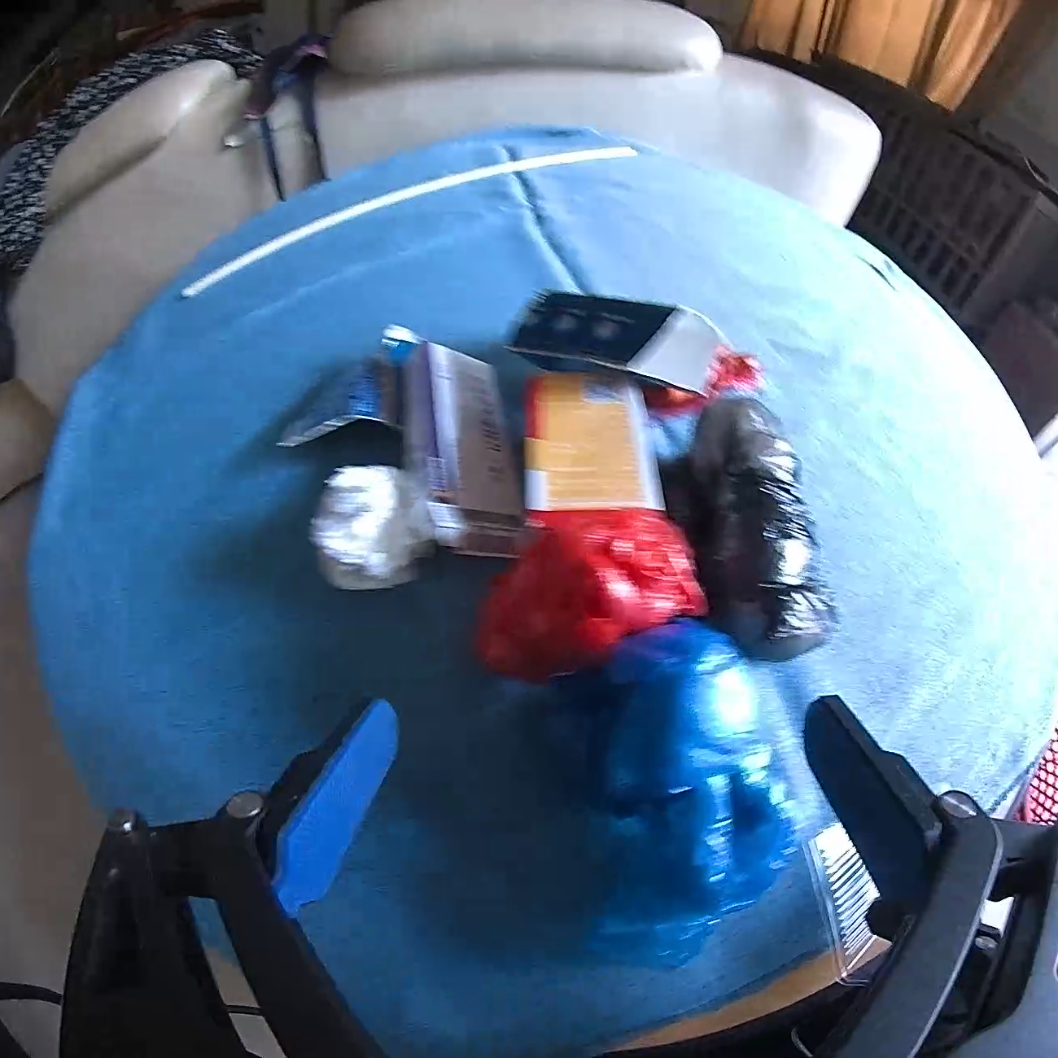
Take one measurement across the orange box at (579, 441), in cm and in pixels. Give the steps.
True span ≈ 5.1 cm
Opposite edges: (524, 443), (650, 440)
Span in the image = √((650 − 524)² + (443 − 440)²) = 126 px
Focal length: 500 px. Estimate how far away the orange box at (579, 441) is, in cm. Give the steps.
Depth = focal length × true span ÷ span in the image = 500 × 5.1 ÷ 126 = 20.2 cm
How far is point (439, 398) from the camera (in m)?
0.221
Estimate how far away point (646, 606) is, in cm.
15.4
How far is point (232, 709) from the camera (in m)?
0.169
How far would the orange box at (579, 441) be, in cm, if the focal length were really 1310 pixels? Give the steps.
Depth = focal length × true span ÷ span in the image = 1310 × 5.1 ÷ 126 = 53.0 cm
